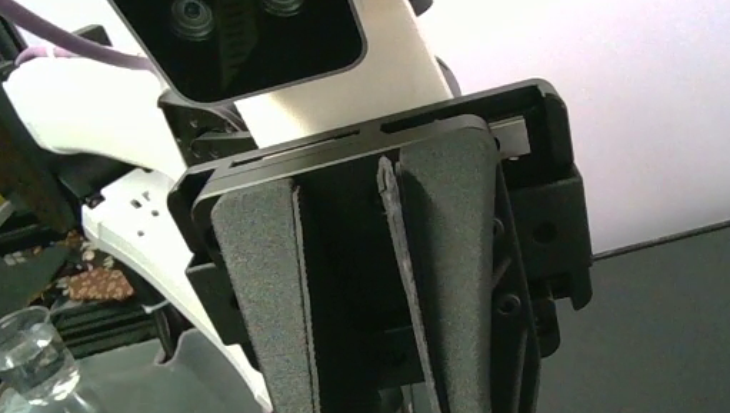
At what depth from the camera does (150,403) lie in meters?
0.691

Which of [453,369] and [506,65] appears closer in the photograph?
[453,369]

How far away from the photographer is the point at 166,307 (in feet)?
2.519

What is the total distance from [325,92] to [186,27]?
0.047m

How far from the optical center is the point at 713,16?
0.621 m

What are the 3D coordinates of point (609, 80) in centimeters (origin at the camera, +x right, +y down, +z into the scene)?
(26.2, -13.5, 65.5)

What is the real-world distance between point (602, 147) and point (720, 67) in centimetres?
14.7

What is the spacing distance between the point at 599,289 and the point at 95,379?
0.604 meters

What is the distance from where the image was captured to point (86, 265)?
100.4 centimetres

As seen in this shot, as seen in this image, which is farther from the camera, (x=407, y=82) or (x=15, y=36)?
(x=15, y=36)

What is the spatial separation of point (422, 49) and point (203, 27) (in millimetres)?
58

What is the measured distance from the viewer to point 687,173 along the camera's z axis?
2.317ft

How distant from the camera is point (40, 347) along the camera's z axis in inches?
28.25

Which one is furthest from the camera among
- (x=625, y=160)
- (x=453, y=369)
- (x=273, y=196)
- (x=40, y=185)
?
(x=625, y=160)

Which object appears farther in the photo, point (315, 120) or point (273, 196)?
point (315, 120)

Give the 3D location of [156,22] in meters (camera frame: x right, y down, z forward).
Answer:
(-0.037, -0.033, 0.117)

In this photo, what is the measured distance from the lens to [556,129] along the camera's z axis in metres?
0.145

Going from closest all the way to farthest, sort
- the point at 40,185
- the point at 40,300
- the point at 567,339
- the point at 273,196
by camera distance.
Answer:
the point at 273,196 < the point at 40,185 < the point at 567,339 < the point at 40,300

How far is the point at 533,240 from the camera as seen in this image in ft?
0.486

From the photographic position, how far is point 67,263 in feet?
3.414

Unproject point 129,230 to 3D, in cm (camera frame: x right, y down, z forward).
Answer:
(-16.0, 1.7, 43.8)

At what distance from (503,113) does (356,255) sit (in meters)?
0.049

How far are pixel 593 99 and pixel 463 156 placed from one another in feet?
1.946
